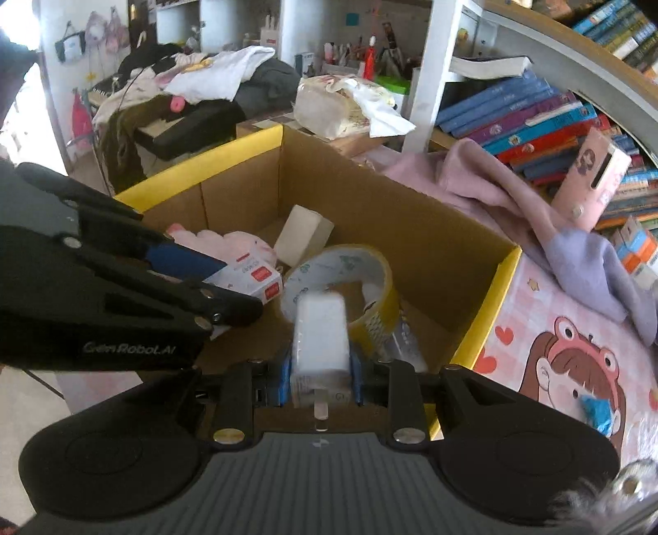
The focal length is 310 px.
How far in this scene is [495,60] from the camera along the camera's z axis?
0.329 m

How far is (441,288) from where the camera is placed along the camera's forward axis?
0.243 m

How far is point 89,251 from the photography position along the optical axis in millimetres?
88

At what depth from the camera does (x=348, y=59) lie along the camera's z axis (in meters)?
0.624

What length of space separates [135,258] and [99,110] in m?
0.724

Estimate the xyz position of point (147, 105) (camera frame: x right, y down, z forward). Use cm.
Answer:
(-37.7, -37.2, 52.2)

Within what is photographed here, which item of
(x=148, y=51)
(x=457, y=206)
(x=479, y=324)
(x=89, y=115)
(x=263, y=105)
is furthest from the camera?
(x=89, y=115)

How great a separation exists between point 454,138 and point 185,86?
21.96 inches

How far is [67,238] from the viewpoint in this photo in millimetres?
86

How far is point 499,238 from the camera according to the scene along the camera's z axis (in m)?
0.185

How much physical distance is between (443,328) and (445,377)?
0.199m

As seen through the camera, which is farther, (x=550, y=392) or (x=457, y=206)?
(x=457, y=206)

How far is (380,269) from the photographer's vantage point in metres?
0.224

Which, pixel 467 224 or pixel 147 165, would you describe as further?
pixel 147 165

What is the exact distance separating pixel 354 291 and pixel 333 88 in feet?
0.856

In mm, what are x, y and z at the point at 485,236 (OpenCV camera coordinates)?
(117, -27, 193)

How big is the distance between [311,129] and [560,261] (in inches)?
15.27

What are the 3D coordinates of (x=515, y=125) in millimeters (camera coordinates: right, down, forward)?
(339, -257, 402)

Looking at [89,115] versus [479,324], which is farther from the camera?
[89,115]

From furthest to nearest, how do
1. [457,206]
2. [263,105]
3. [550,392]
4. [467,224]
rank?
[263,105], [457,206], [550,392], [467,224]

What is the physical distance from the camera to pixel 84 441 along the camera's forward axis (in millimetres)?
43

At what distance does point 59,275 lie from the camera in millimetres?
67

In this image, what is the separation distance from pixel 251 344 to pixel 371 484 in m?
0.211
